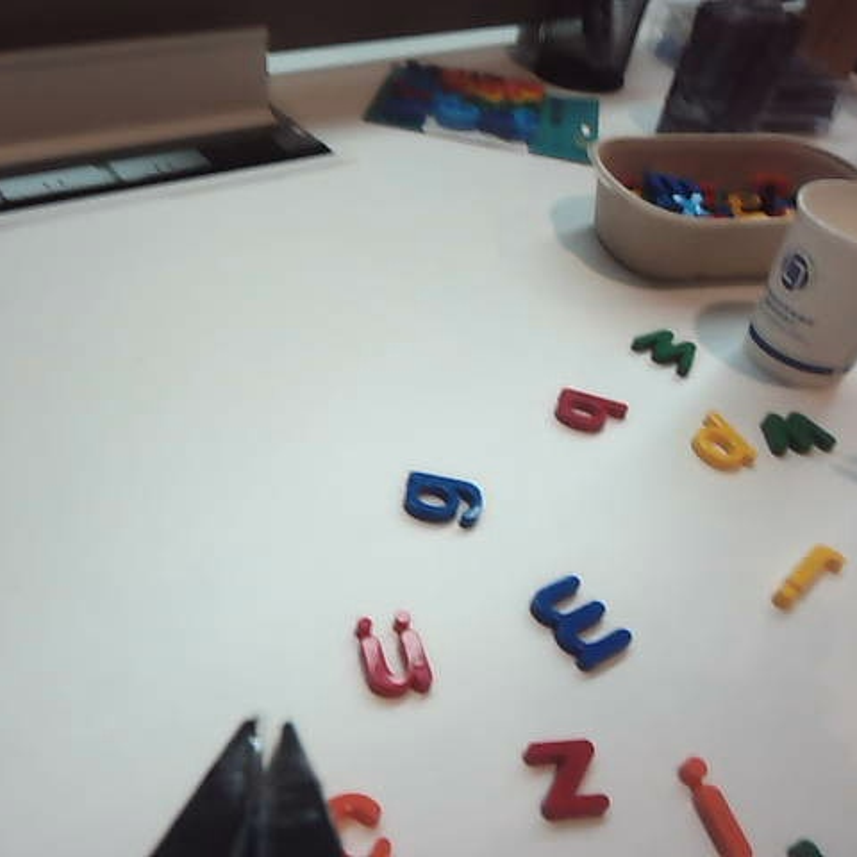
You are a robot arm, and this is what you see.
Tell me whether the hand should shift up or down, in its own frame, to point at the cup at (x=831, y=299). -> down
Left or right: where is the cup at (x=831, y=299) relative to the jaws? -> right
